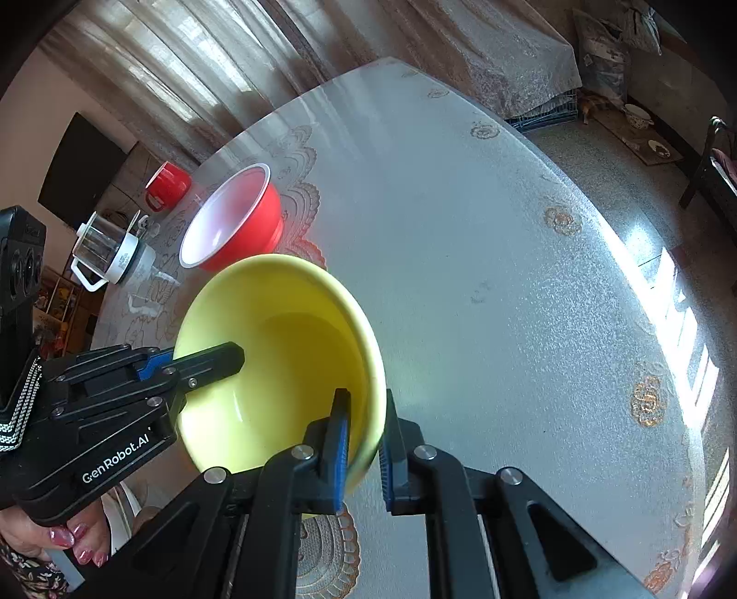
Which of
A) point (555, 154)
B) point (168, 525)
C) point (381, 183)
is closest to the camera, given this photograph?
point (168, 525)

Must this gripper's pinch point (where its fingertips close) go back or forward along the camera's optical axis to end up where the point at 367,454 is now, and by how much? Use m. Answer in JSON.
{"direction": "back", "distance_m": 0.043}

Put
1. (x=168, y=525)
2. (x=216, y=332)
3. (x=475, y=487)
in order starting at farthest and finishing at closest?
(x=216, y=332) > (x=475, y=487) > (x=168, y=525)

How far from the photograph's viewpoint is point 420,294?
0.164 metres

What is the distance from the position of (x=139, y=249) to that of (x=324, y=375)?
0.679 meters

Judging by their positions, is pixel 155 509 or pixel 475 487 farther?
pixel 155 509

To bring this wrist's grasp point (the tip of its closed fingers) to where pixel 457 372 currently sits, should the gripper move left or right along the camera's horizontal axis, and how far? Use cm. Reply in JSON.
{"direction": "right", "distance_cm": 4.7}

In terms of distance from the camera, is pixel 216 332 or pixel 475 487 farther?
pixel 216 332

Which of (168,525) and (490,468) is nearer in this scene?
(168,525)

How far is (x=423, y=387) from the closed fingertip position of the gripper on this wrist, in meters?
0.033

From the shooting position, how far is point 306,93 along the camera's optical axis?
0.446 meters

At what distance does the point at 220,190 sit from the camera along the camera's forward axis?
244 mm

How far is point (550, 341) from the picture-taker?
122 mm

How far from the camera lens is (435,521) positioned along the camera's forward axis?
0.051 metres

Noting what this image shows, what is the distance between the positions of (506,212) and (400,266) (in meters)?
0.082

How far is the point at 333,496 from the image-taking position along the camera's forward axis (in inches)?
2.46

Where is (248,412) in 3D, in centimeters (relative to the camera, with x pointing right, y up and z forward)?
(-6.4, -5.1, 14.4)

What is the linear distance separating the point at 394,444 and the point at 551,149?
1688 millimetres

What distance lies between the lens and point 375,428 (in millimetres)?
87

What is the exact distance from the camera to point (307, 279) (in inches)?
4.49

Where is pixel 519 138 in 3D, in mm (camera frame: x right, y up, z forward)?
(135, 158, 178)

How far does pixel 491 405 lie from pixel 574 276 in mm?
88

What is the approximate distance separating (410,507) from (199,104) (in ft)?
6.216

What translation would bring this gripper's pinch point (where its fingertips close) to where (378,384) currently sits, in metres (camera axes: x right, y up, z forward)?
(0.004, 0.016, -0.039)

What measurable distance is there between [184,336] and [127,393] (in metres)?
0.053

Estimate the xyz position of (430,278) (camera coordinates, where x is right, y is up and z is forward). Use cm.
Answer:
(4.1, 2.6, 16.5)

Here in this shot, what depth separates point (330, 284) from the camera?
104 mm
